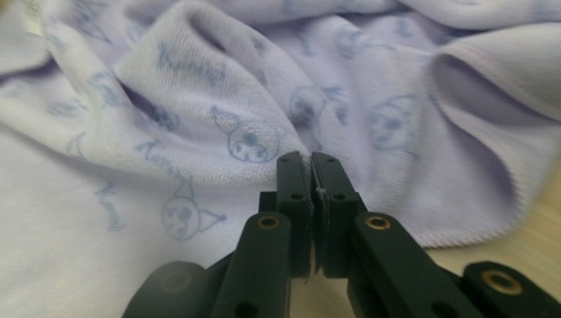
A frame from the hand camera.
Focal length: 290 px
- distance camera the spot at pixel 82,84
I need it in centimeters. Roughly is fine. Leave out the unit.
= 16
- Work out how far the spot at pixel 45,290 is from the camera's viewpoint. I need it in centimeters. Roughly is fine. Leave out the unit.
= 10
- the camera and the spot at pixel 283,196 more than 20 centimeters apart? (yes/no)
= No
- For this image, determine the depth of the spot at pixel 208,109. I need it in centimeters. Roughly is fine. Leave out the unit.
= 12
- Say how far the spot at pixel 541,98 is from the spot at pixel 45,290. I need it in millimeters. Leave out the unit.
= 192
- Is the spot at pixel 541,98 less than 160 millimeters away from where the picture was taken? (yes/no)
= Yes
